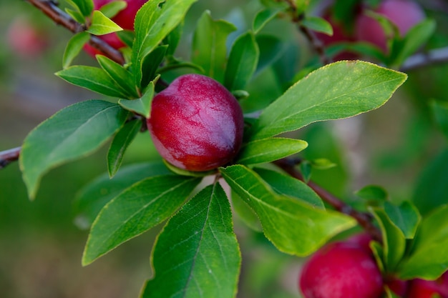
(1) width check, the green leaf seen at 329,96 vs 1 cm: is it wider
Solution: Yes.
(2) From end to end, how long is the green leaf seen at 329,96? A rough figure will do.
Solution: 7 cm.
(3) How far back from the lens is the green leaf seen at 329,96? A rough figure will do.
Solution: 30 cm.
